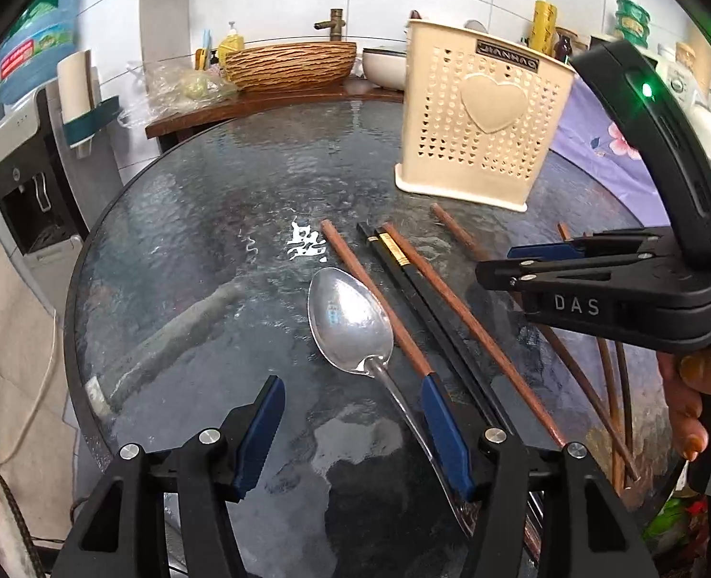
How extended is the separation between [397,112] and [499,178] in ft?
1.191

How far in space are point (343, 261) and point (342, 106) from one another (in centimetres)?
47.8

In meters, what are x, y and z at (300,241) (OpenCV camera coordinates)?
(-0.038, -0.033, 0.202)

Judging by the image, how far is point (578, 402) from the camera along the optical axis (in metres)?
0.122

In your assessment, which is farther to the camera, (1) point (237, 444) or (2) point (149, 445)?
(2) point (149, 445)

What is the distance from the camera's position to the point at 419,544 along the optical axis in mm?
81

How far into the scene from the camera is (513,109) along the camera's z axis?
0.178 m

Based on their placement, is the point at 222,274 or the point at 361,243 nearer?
the point at 222,274

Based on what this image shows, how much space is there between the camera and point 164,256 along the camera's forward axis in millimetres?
190

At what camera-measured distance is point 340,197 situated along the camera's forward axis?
0.808ft

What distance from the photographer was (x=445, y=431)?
8.1cm

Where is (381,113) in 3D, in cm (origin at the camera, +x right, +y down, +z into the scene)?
(4.9, -33.1, 48.2)

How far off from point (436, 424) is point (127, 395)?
0.155 meters

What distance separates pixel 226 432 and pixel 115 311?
0.152 m

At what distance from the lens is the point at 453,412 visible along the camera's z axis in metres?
0.084

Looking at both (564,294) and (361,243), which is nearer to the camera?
(564,294)

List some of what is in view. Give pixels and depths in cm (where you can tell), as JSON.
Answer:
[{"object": "wooden counter", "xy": [279, 103]}, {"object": "water dispenser", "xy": [26, 191]}, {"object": "white bowl", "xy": [383, 65], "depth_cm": 61.0}, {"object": "woven basket", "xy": [291, 65], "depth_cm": 56.0}, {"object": "brass tap", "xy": [334, 23]}, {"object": "yellow soap bottle", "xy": [230, 41]}]

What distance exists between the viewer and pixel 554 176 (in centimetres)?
35.6
